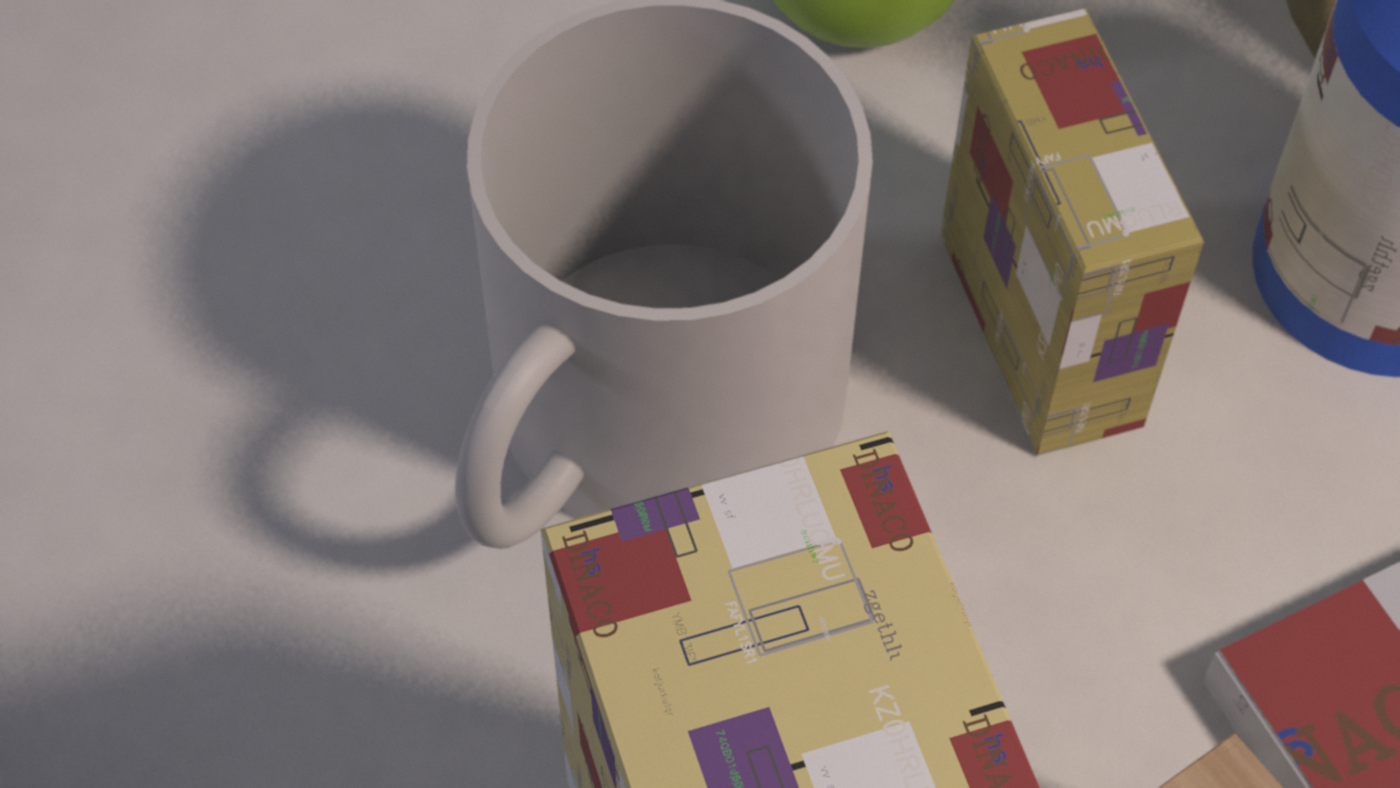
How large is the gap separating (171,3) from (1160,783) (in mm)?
349

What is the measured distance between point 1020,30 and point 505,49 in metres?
0.167

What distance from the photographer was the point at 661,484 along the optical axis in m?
0.571

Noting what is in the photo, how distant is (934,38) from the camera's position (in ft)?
2.227

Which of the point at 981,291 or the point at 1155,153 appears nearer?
the point at 1155,153

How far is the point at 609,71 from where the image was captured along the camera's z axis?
1.873 feet

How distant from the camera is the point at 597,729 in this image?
404 millimetres

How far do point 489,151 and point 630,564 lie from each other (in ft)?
0.556

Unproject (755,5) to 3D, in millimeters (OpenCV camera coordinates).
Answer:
(16, -110, 685)

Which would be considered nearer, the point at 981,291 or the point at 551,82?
the point at 551,82

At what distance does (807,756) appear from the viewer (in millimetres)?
385

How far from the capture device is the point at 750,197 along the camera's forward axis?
2.002ft

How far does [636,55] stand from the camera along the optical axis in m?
0.569

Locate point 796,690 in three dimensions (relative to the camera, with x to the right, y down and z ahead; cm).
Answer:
(1.6, 4.8, 39.1)

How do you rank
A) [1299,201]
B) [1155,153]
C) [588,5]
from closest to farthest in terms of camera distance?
[1155,153] < [1299,201] < [588,5]

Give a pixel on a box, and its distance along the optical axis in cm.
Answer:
[1065, 230], 54.3 cm

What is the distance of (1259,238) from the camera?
0.632 metres

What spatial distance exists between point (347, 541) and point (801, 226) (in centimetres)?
13.7
